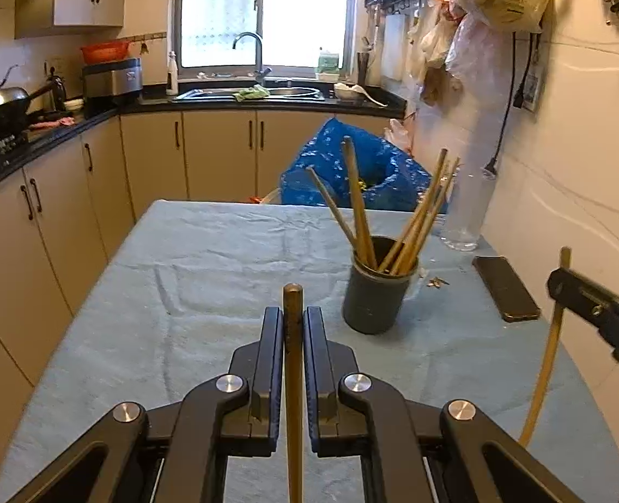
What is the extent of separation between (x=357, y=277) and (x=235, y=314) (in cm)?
16.4

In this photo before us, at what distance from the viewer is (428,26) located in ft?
3.158

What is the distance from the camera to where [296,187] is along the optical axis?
875 mm

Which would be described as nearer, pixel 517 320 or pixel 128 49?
pixel 517 320

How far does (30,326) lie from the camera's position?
85.8cm

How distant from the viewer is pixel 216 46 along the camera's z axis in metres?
1.816

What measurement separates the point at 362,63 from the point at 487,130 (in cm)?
122.8

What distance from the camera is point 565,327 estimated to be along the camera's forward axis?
504mm

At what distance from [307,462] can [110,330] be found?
0.934ft

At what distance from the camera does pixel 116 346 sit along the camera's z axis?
34.8 centimetres

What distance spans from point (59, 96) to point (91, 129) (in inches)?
18.27

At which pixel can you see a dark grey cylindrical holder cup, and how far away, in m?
(375,298), 0.385 m

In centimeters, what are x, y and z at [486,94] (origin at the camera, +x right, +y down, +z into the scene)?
(44.5, -37.9, 68.1)

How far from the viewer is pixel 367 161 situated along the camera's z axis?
955 millimetres

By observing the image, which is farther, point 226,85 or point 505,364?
point 226,85

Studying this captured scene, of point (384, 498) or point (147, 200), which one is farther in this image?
point (147, 200)

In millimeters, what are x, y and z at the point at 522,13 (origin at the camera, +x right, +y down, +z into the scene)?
(440, -466, 443)

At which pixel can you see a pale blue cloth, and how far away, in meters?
(198, 271), 0.489 meters

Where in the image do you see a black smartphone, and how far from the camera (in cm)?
(507, 287), 49.9 cm

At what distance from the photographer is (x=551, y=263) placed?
56.5 cm
